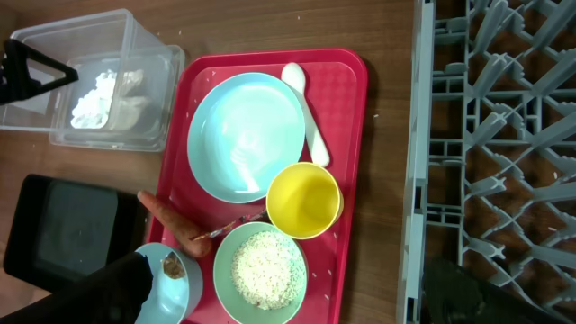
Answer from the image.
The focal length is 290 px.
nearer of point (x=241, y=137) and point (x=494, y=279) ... point (x=494, y=279)
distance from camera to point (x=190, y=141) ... 43.9cm
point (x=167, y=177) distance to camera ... 45.8cm
